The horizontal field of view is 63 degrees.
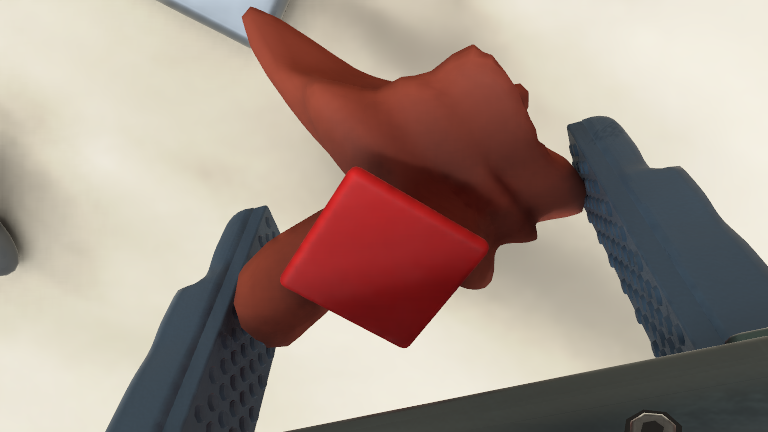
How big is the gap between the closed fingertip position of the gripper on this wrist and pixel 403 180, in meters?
0.042

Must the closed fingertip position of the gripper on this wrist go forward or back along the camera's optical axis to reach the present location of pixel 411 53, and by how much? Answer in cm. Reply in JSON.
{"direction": "forward", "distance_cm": 4.5}

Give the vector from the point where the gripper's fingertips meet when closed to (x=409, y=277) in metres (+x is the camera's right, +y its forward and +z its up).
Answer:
(-0.005, -0.049, -0.014)

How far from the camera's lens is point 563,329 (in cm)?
25.2

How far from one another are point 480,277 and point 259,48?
61 millimetres

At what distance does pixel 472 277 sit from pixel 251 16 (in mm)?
67

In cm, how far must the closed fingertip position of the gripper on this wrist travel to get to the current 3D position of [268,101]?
7.9

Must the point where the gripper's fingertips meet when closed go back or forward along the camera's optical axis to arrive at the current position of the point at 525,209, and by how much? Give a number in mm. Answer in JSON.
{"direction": "back", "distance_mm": 25}

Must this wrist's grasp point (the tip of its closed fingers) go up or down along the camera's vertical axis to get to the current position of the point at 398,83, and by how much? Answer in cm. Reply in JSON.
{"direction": "up", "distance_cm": 1.9}

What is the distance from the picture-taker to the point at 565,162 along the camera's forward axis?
0.423 feet

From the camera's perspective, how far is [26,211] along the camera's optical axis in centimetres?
23.1

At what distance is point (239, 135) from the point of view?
21.3cm

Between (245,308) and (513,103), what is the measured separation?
0.195ft

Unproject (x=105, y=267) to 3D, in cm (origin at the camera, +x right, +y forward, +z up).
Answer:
(-10.7, 24.3, -2.0)

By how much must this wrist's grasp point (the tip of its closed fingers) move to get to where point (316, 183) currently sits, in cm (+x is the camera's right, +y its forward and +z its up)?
(-3.3, 6.9, 0.8)

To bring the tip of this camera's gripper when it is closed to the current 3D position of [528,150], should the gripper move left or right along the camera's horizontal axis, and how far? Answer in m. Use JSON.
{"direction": "right", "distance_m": 0.019}

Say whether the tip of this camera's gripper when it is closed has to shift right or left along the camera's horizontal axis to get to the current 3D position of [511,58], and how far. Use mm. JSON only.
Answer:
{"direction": "right", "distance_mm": 31}

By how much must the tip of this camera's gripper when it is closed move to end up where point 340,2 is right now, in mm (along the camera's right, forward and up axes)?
(-22, 38, 60)

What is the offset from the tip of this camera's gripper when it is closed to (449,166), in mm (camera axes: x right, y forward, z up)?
(3, -36, 5)

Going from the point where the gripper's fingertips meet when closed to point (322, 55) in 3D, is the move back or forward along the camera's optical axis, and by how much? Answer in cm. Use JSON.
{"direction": "back", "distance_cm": 2.5}
